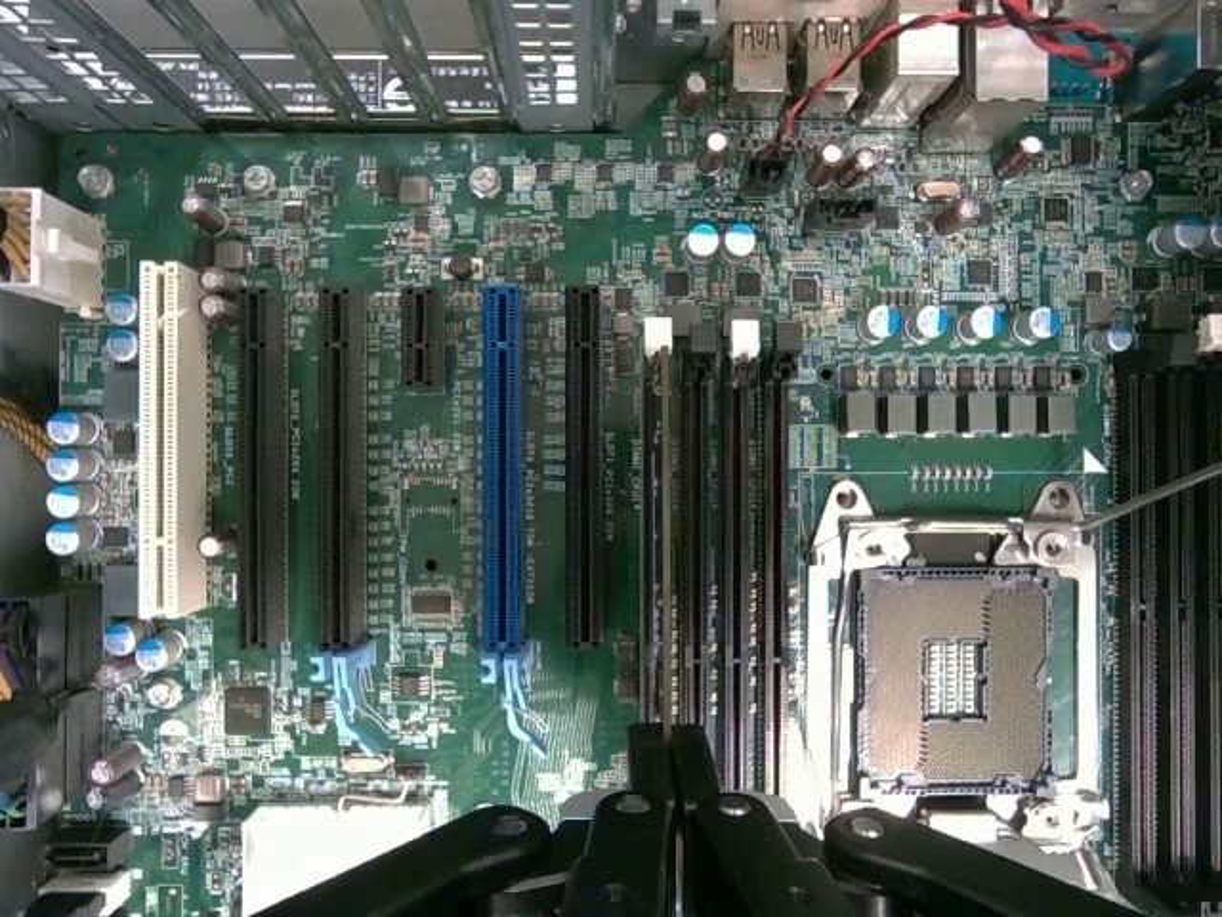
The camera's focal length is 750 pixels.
Prompt: Would a ruler show the processor socket as wider than 1.1 in? Yes or no?
Response: yes

Prompt: What's the length of the vector from the motherboard located at (432, 516) to the processor socket located at (955, 677) (inches)?
Response: 5.6 in

Prompt: What depth does the camera see the processor socket at (inches)?
Response: 7.7 in

